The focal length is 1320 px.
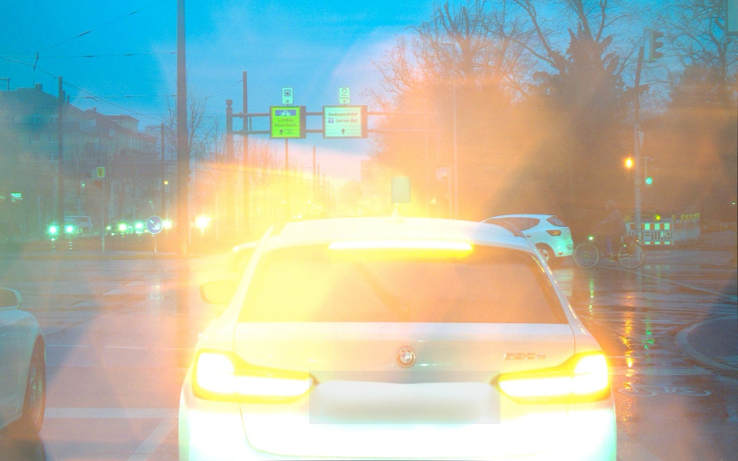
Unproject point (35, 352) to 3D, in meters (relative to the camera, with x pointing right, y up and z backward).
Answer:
(-2.12, -0.81, -8.45)

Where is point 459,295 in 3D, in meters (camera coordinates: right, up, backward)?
(0.34, -0.26, -4.87)

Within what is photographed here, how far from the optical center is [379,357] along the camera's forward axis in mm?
4854

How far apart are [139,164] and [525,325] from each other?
45028 millimetres

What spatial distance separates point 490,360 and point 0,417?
3.55 metres

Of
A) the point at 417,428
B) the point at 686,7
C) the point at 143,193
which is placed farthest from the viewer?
the point at 143,193

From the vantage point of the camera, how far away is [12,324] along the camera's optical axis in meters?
8.01

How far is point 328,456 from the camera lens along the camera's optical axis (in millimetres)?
4846

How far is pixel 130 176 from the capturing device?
48.9m

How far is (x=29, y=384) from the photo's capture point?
27.2ft

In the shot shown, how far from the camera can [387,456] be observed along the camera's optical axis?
4.84 m

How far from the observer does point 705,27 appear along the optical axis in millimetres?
16445

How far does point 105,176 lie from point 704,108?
35.1 metres

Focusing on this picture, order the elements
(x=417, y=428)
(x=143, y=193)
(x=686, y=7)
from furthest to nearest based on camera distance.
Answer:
1. (x=143, y=193)
2. (x=686, y=7)
3. (x=417, y=428)

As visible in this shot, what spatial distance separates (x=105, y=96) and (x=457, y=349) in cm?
4522

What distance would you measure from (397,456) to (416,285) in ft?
2.06

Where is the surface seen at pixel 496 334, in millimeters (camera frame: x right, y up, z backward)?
(482, -402, -4880)

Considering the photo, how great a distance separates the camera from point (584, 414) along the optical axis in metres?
4.89

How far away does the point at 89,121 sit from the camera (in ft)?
159

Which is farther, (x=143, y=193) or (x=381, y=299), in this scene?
(x=143, y=193)

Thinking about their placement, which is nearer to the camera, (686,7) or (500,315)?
(500,315)

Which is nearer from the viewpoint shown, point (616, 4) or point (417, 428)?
point (417, 428)

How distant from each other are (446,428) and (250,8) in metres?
65.1
